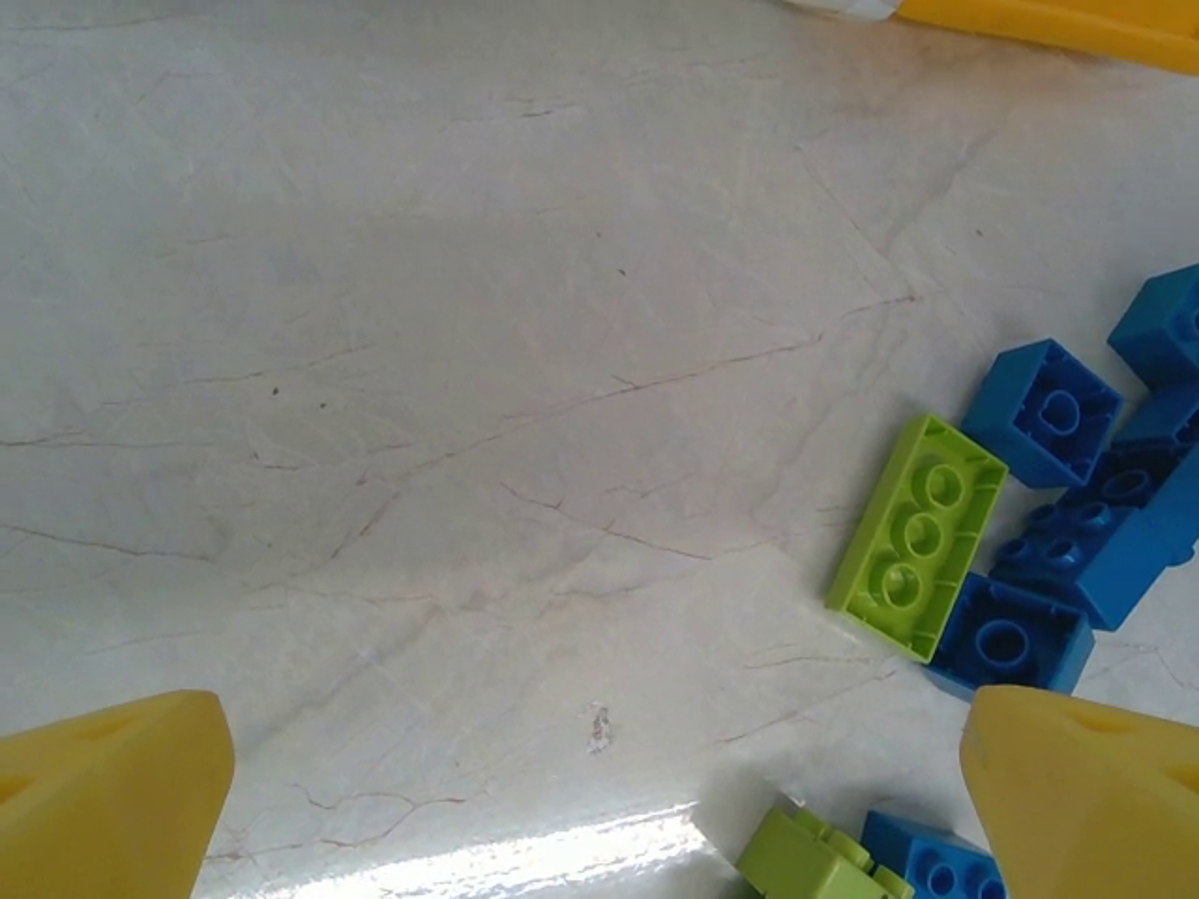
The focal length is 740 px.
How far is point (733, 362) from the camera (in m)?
0.210
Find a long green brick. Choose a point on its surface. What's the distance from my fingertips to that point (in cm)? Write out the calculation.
Where the fingertips would meet: pixel (595, 730), depth ≈ 9.3 cm
Long green brick: pixel (918, 536), depth ≈ 21.0 cm
Forward = object depth - fingertip depth = 21.0 - 9.3 = 11.7 cm
Right of the fingertips ≈ 9.4 cm
Down from the fingertips ≈ -1.1 cm
Total distance = √(forward² + right² + down²) = √(11.7² + 9.4² + (-1.1)²) = 15.0 cm
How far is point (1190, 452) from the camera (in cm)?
21.2
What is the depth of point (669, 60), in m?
0.214
